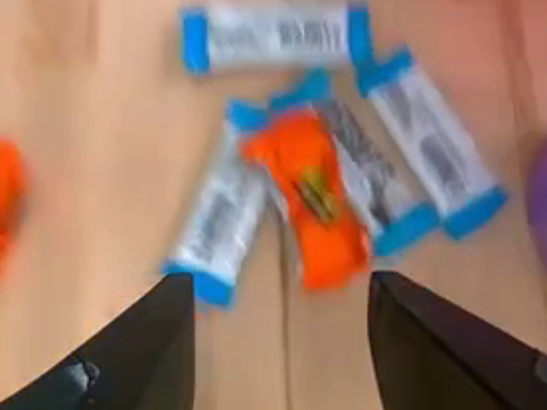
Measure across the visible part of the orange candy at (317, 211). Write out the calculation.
Physical size ≈ 8.1 cm
Opposite edges: (276, 120), (348, 280)
Size in pixels = √((348 - 276)² + (280 - 120)²) = 175 px
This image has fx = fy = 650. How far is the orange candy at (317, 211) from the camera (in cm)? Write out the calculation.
Distance = focal length × physical size / size in pixels = 650 × 8.1 / 175 = 30.1 cm
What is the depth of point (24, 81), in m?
0.327
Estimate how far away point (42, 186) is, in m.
0.313
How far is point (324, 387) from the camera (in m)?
0.287
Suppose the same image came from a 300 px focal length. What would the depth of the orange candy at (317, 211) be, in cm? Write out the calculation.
Distance = focal length × physical size / size in pixels = 300 × 8.1 / 175 = 13.9 cm
